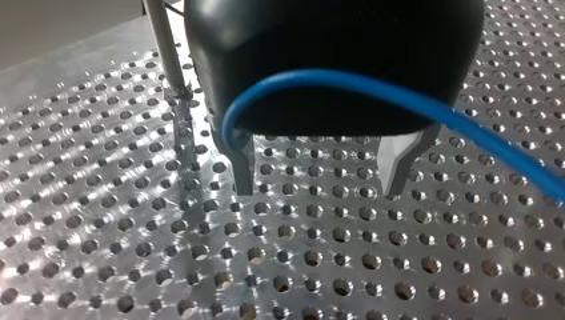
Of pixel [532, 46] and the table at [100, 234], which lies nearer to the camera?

table at [100, 234]

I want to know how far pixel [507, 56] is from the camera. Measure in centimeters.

30.3

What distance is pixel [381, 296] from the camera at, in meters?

0.187

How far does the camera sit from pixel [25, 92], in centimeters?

29.1

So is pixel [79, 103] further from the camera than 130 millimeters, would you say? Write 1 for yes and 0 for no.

1

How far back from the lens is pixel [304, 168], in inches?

9.3

